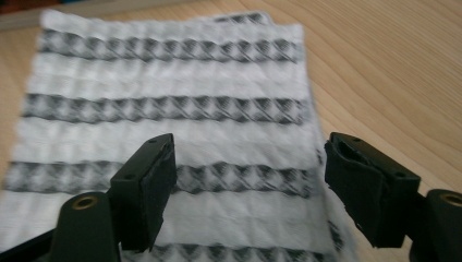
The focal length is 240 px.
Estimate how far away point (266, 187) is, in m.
0.115
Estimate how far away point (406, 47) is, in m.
0.156
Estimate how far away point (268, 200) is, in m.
0.112
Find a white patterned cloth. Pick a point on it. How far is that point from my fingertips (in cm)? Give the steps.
Where the fingertips would meet: at (249, 149), depth ≈ 11.2 cm
White patterned cloth: at (201, 79), depth ≈ 13.6 cm
Ahead = object depth - fingertip depth = 13.6 - 11.2 = 2.4 cm
Right of the fingertips ≈ -2.6 cm
Down from the fingertips ≈ -3.8 cm
Total distance = √(ahead² + right² + down²) = √(2.4² + (-2.6)² + (-3.8)²) = 5.2 cm
